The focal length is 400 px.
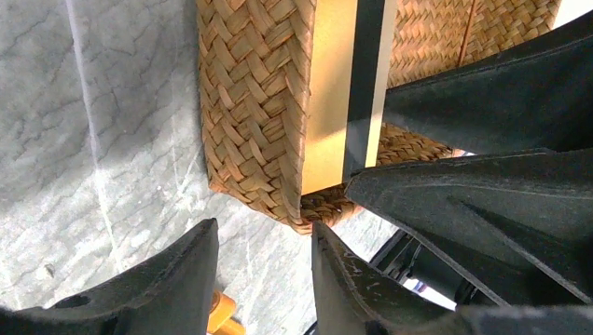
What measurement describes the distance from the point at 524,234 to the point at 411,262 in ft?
1.012

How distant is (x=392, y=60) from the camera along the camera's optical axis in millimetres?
266

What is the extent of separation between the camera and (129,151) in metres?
0.159

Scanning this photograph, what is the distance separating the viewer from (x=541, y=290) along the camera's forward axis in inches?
5.25

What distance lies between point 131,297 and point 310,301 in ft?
0.881

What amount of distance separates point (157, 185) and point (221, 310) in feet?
0.291

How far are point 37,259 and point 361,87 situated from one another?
5.52 inches

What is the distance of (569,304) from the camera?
0.415 feet

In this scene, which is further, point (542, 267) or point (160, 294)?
point (542, 267)

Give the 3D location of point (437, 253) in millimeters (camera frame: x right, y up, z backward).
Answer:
(50, -31, -143)

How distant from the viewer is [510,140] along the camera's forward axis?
0.168 meters

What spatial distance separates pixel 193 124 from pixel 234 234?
75mm

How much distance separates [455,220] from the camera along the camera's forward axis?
13.2 centimetres

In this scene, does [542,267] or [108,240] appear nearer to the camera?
[542,267]

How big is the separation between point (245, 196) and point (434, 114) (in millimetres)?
85

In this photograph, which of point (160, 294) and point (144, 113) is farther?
point (144, 113)

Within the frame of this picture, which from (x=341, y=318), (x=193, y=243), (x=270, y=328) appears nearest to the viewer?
(x=341, y=318)

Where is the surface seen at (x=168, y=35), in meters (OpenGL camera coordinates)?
(-0.049, 0.050, -0.153)

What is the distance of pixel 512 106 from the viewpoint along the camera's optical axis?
157mm

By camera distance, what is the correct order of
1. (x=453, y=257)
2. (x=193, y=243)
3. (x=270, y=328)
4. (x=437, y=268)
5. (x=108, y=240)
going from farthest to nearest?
(x=437, y=268), (x=270, y=328), (x=108, y=240), (x=453, y=257), (x=193, y=243)

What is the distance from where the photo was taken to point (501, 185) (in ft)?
0.366

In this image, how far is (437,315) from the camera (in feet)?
0.213

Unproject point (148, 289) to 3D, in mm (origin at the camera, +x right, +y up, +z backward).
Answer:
(-30, -25, -81)
